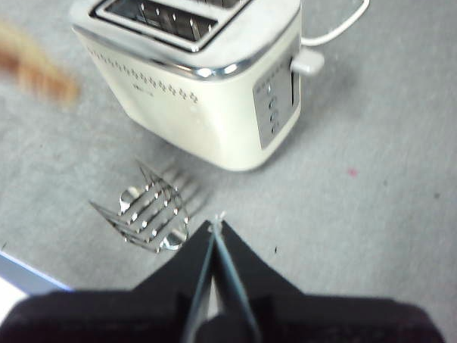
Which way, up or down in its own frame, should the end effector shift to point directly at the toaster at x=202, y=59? up
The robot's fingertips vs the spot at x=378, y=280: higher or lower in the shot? higher
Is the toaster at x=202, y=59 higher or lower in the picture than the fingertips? higher
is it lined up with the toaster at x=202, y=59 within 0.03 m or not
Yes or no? no
